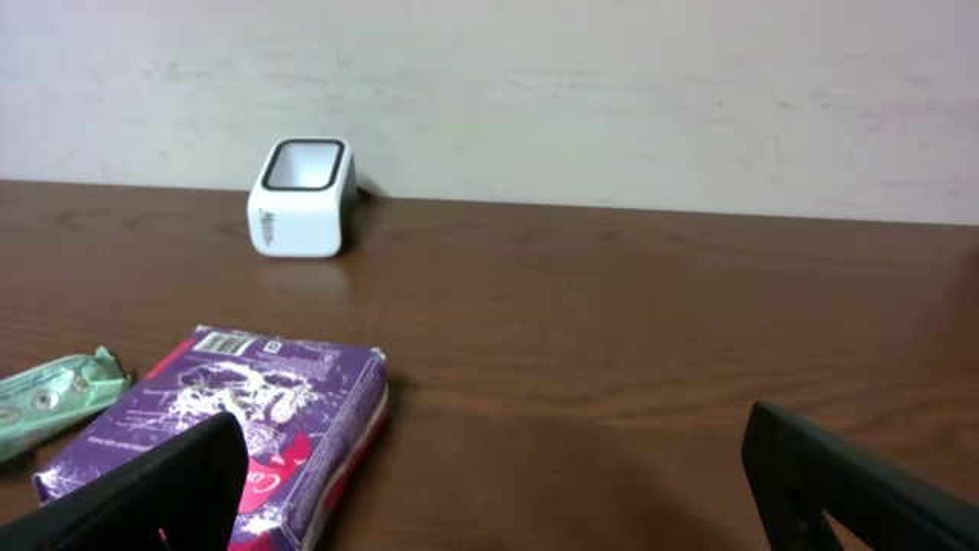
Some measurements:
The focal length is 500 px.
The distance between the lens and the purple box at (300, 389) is 25.3 cm.
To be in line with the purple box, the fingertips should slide 9.5 cm left.
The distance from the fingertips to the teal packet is 31.8 cm.
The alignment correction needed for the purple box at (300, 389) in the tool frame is 9.5 cm left and 8.8 cm down.
